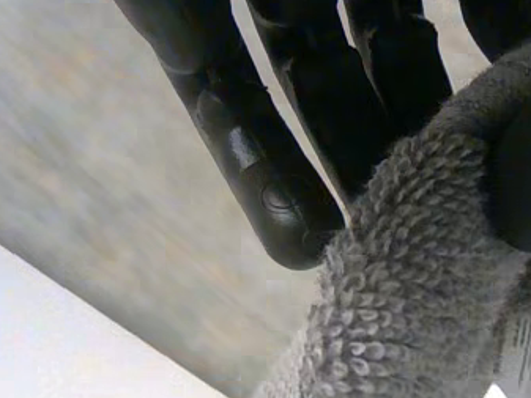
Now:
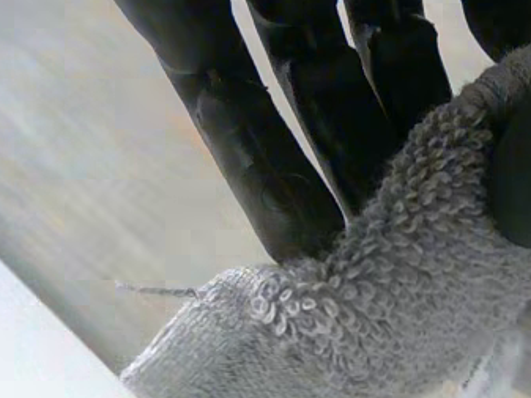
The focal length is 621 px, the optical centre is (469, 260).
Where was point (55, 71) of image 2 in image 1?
out of view
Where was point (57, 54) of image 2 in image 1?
out of view
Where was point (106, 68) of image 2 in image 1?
out of view
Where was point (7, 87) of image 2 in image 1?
out of view
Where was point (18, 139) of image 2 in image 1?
out of view
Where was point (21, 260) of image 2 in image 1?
out of view
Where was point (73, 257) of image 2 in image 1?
out of view
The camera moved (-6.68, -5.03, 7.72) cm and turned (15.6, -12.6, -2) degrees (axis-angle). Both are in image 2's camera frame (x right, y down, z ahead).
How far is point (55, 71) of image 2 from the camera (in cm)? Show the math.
Match in image 1: out of view, so can't triangulate
Depth ≈ 62.5 cm
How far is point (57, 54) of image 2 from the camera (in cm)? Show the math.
Match in image 1: out of view, so can't triangulate
Depth ≈ 62.6 cm
